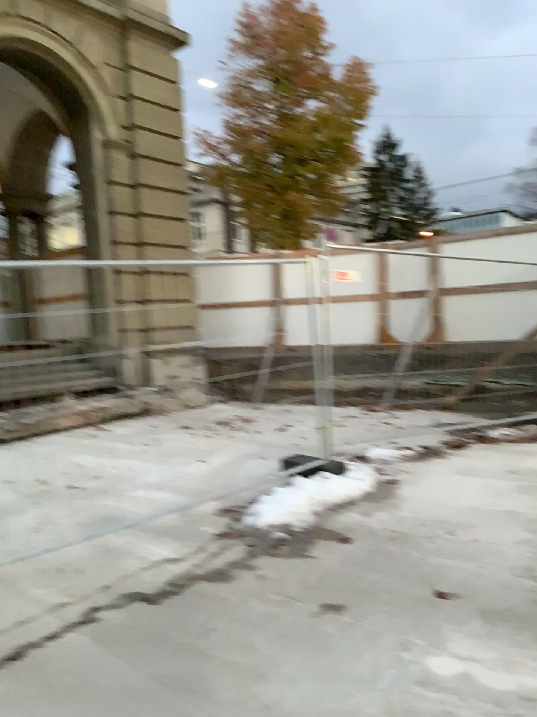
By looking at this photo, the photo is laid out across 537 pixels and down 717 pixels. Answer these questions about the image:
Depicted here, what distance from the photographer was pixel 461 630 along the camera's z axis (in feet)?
8.87

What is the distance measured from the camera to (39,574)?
3709 mm

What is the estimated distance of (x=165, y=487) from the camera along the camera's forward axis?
4.71 m

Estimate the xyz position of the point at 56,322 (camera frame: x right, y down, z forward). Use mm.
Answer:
(-1366, -184, 3842)

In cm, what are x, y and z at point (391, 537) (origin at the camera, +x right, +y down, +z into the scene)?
(80, 120, 382)

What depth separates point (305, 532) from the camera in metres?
4.03

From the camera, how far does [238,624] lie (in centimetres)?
292

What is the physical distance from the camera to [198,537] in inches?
161

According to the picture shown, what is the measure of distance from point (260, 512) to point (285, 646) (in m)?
1.64

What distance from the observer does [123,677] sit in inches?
101

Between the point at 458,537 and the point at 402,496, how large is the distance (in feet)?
2.84

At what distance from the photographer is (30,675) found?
264 centimetres

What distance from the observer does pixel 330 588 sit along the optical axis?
127 inches

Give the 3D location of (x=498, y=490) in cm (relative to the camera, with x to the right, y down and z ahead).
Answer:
(176, 106, 453)

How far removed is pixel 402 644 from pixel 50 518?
9.69 ft

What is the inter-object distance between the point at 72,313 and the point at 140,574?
1.70 m
